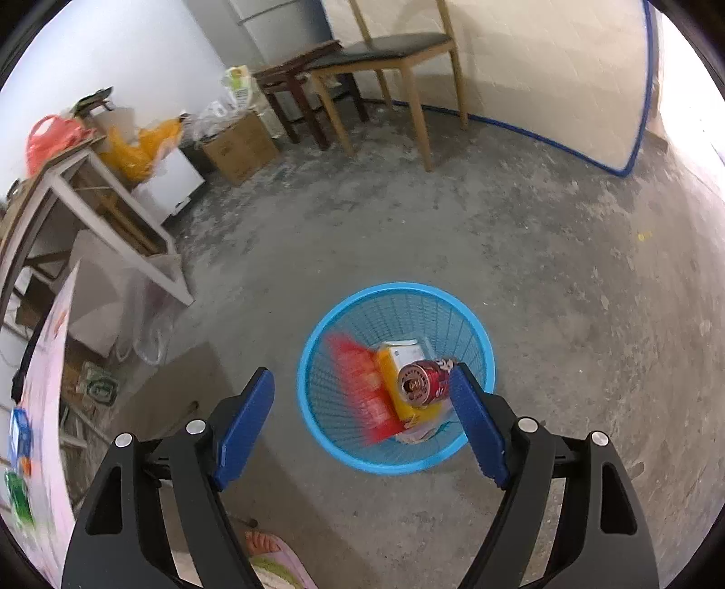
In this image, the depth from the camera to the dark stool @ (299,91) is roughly 0.84 meters.
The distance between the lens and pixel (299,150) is 1.16 meters.
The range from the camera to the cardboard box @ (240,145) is 1.06 meters.
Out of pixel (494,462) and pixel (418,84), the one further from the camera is pixel (418,84).
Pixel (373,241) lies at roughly 0.72 meters from the camera.
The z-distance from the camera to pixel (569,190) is 0.60 meters.
